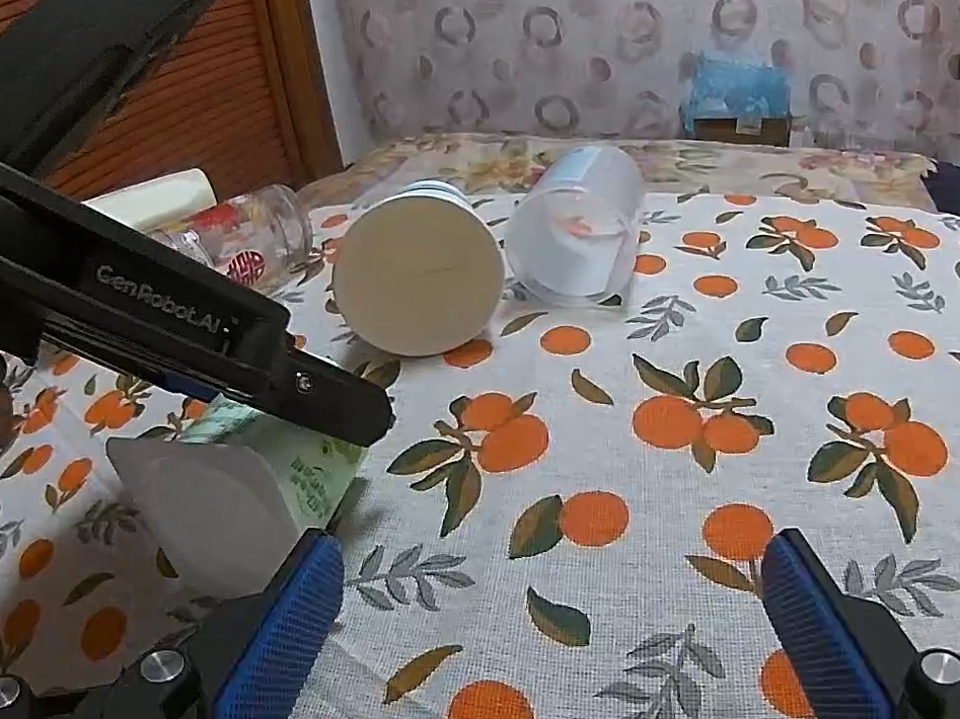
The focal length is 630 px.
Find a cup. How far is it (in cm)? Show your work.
Position in the image: (575, 230)
Endpoints: (511, 216), (637, 232)
Size in the image = √((637 − 511)² + (232 − 216)²) = 127 px
Real size ≈ 5.7 cm
Distance from the camera = focal length × real size / size in the image = 630 × 5.7 / 127 = 28.3 cm
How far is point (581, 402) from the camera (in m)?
0.227
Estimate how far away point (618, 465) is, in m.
0.201
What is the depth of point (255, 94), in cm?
117.4
